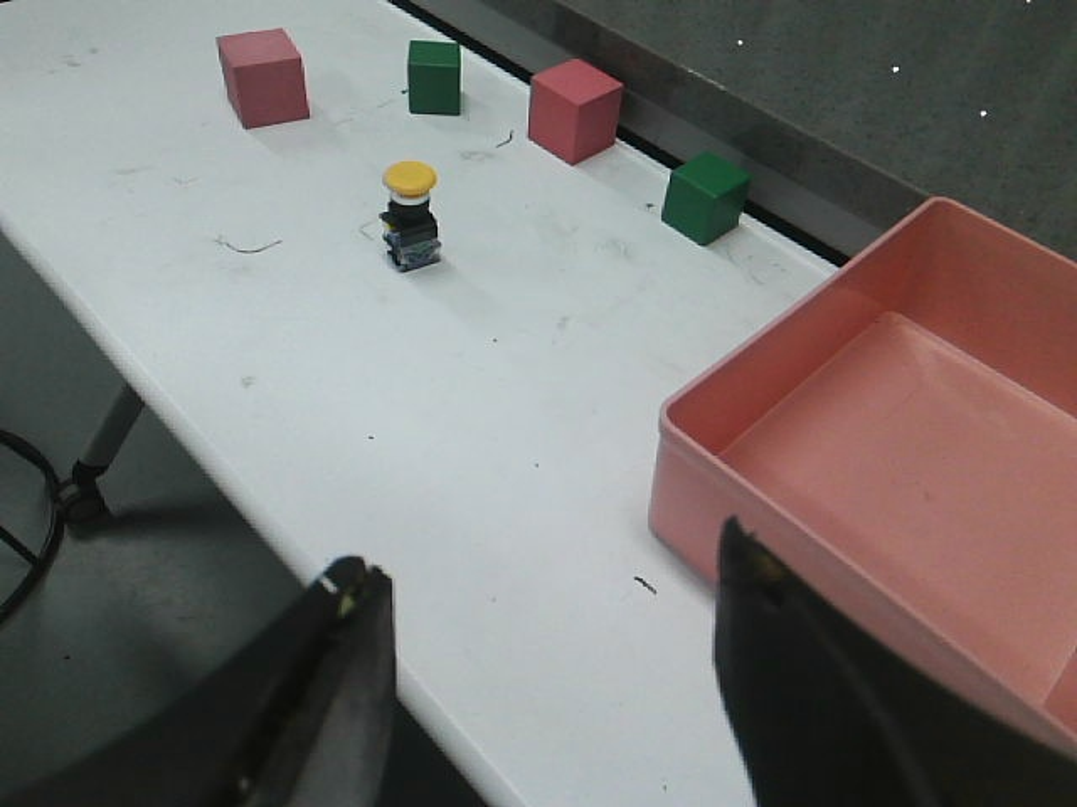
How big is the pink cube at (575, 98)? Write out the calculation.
True span ≈ 9.0 cm
Endpoints: (567, 161), (580, 61)
Apparent span = sqrt((580 - 567)^2 + (161 - 61)^2) = 101 px
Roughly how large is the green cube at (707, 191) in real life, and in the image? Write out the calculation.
True span ≈ 6.6 cm
Endpoints: (685, 234), (725, 160)
Apparent span = sqrt((725 - 685)^2 + (234 - 160)^2) = 84 px
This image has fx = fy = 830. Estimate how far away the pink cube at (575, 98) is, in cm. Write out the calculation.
Depth = focal length * true span / apparent span = 830 * 9.0 / 101 = 74.0 cm
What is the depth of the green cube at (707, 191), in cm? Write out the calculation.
Depth = focal length * true span / apparent span = 830 * 6.6 / 84 = 65.2 cm
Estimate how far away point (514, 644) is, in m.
0.447
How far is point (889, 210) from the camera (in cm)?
62.1
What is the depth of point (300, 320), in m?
0.593
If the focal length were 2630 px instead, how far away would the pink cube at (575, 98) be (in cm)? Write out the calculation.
Depth = focal length * true span / apparent span = 2630 * 9.0 / 101 = 234.4 cm
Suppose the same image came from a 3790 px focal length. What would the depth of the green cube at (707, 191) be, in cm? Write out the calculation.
Depth = focal length * true span / apparent span = 3790 * 6.6 / 84 = 297.8 cm
